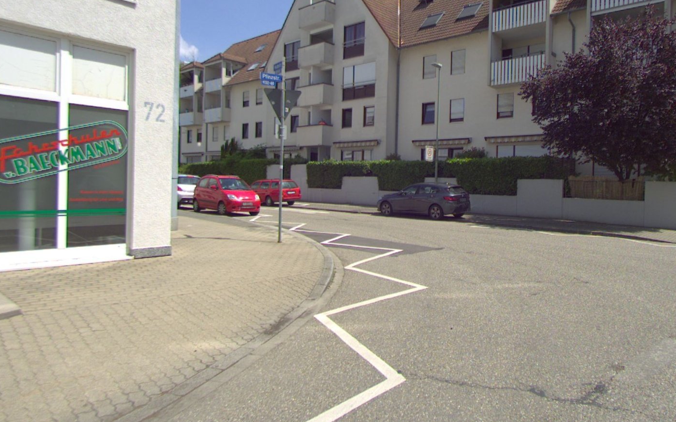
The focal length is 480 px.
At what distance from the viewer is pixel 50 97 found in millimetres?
7345

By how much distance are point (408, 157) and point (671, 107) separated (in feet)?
49.6

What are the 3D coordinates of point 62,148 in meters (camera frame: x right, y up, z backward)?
(-4.11, 0.91, -7.50)

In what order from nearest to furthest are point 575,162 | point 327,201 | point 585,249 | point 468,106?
point 585,249
point 575,162
point 468,106
point 327,201

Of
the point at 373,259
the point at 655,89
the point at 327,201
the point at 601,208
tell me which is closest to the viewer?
the point at 373,259

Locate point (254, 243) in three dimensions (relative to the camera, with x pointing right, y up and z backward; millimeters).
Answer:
(-1744, -649, -10321)

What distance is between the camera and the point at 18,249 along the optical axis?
7213 mm

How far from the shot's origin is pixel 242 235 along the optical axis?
11.7 m

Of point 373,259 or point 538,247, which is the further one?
point 538,247

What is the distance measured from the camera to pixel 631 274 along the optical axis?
769 centimetres

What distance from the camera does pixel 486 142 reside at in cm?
2531

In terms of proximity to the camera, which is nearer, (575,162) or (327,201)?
(575,162)

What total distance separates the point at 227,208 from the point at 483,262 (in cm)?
1147

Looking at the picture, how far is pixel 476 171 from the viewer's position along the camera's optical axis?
2147 cm

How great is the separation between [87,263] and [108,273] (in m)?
0.87

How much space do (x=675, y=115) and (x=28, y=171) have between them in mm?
19121

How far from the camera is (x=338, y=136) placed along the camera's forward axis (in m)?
32.2

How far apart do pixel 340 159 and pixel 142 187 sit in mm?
24282

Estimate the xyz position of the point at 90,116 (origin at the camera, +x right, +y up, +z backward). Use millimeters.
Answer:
(-3844, 1432, -7764)

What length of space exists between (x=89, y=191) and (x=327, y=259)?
3.96m

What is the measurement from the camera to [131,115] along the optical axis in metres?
8.16

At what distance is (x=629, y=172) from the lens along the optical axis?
17393 millimetres
